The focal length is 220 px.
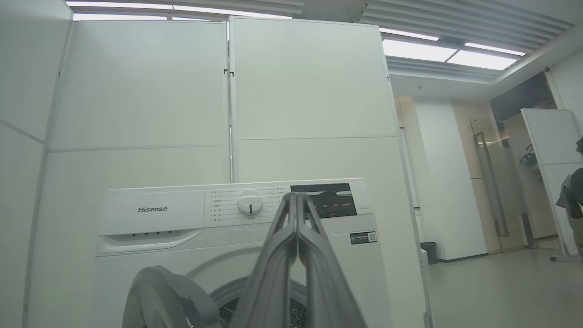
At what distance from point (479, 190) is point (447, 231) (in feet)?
2.35

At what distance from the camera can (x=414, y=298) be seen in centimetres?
101.7

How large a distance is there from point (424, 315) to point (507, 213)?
2.80m

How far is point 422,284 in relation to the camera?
102.7 centimetres

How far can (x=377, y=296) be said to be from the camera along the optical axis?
0.44m

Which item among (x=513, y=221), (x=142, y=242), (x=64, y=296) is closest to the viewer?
(x=142, y=242)

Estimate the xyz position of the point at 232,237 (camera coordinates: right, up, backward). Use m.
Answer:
(-0.108, -0.145, -0.420)

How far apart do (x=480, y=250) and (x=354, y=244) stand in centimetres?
326.6

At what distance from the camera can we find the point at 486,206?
9.050 ft

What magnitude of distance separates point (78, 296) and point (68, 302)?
3.7 centimetres

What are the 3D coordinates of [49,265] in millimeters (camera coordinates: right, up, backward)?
(-855, -374, -749)

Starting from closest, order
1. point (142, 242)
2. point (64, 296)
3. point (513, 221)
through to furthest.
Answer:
point (142, 242) < point (64, 296) < point (513, 221)

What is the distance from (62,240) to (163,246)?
2.380ft

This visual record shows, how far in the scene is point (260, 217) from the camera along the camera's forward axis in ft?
1.43

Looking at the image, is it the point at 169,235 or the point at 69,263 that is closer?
the point at 169,235

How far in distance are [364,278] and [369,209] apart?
0.446ft

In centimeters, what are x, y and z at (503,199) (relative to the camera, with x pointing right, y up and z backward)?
(277.3, -50.4, -278.8)

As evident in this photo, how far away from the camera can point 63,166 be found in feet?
2.70

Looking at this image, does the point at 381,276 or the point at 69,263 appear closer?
the point at 381,276

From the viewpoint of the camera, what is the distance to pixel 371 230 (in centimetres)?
44.6

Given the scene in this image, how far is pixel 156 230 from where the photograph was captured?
394 millimetres

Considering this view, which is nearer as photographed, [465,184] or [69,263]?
[69,263]

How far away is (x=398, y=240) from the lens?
3.435ft
